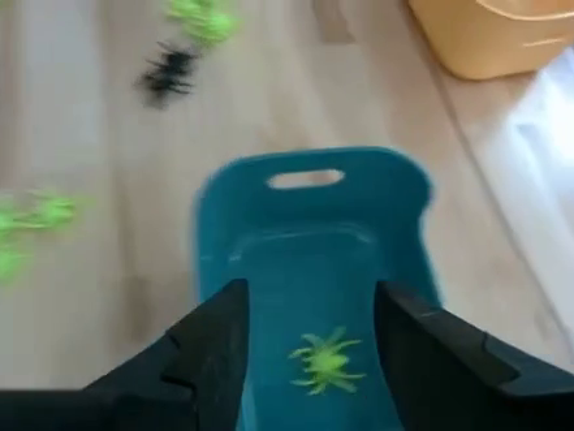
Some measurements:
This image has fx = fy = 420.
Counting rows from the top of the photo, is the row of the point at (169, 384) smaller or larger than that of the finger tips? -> larger
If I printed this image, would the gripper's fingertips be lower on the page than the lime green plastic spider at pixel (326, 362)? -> nope
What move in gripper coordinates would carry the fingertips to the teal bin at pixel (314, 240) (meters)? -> right by 0.007, down by 0.028, forward by 0.113
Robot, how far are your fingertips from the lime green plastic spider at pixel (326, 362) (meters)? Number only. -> 0.102
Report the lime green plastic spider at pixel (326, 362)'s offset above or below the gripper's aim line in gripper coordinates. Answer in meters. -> down by 0.073
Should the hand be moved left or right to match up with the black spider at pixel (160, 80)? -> left
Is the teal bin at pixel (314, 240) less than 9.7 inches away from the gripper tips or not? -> yep
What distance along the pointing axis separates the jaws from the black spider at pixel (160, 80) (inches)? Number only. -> 7.4
